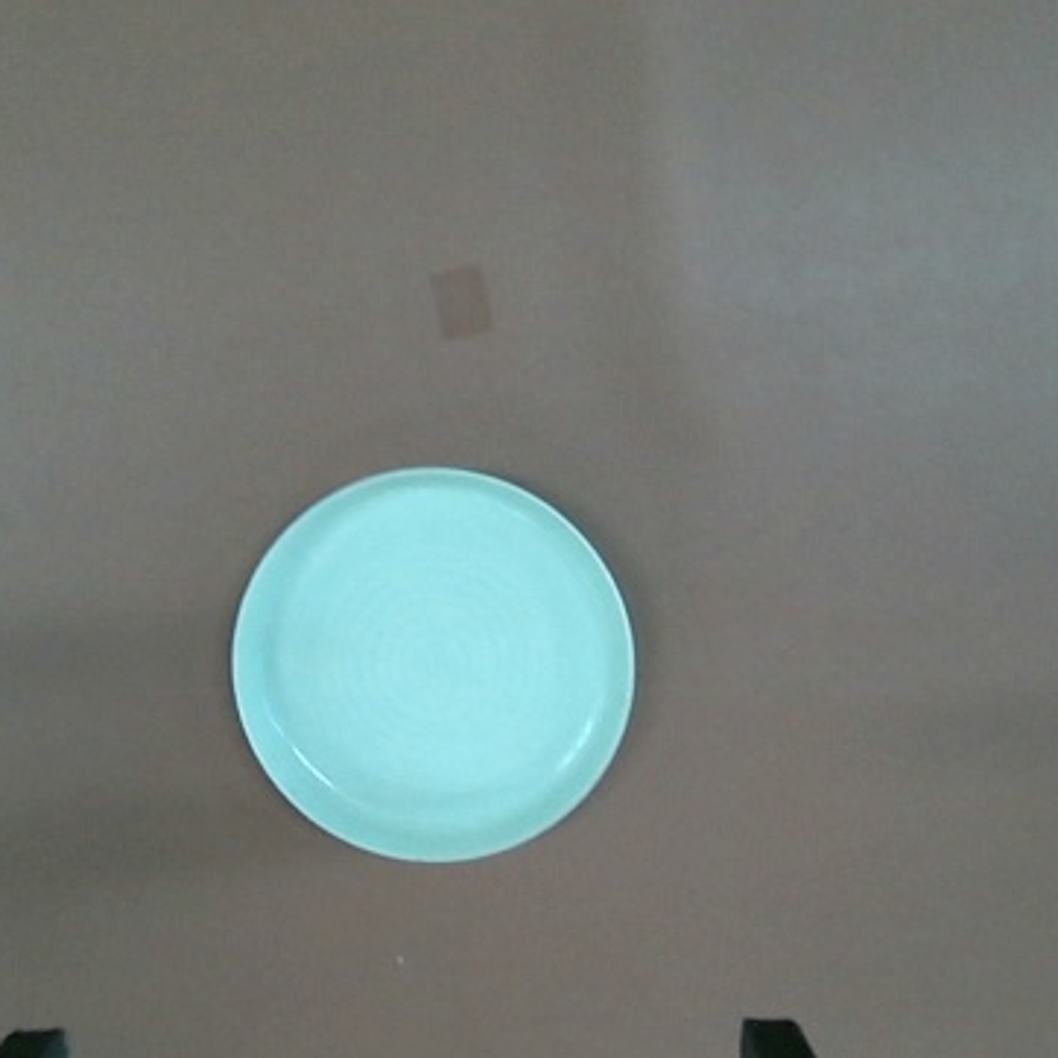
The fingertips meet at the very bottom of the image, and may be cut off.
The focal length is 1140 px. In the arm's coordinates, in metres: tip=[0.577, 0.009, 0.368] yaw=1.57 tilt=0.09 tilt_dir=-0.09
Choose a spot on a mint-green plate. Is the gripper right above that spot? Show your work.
Mint-green plate: at (431, 635)
Going straight down, the gripper lands at: (466, 612)
Gap right in the image ≈ -0.017 m
Gap up in the image ≈ -0.011 m
Image right, in the arm's axes = (cos(yaw), sin(yaw)) = (cos(1.57), sin(1.57)) = (0.001, 1.000)
Image up, in the arm's axes = (-sin(yaw), cos(yaw)) = (-1.000, 0.001)
Move = gap right · image right + gap up · image up = -0.017 · (0.001, 1.000) + (-0.011) · (-1.000, 0.001) = (0.011, -0.017) m
Target = tip + move = (0.577, 0.009) + (0.011, -0.017) = (0.588, -0.008) m
Length of the move = √(0.011² + (-0.017)²) = 0.02025 m
Lined up (within 0.02 m)? 0.02025 ≥ 0.02, so no
